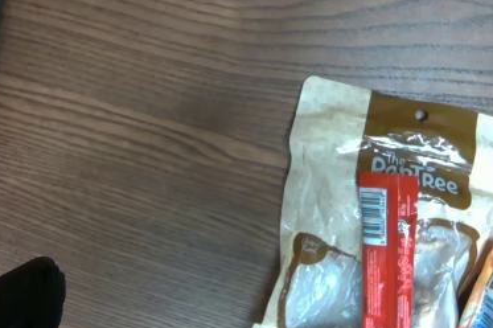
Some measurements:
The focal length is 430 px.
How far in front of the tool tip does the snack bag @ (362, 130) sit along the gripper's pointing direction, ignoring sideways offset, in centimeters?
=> about 16.8 centimeters
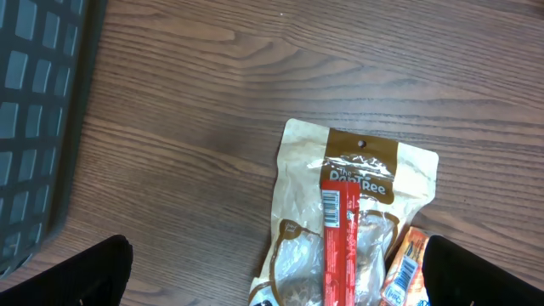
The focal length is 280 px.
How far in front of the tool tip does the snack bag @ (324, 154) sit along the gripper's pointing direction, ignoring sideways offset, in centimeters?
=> about 16.7 centimeters
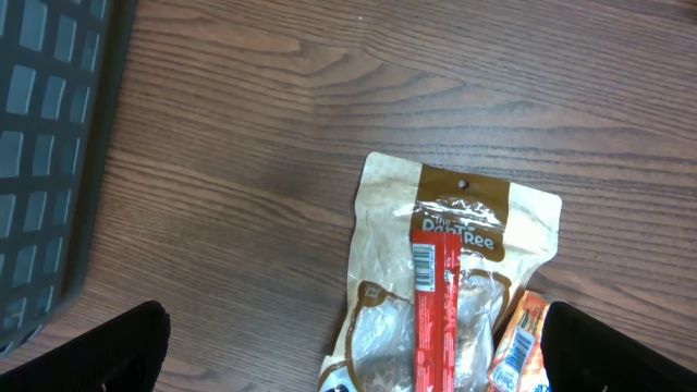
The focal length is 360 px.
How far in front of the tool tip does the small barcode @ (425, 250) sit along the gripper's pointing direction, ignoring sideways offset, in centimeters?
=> about 13.6 centimeters
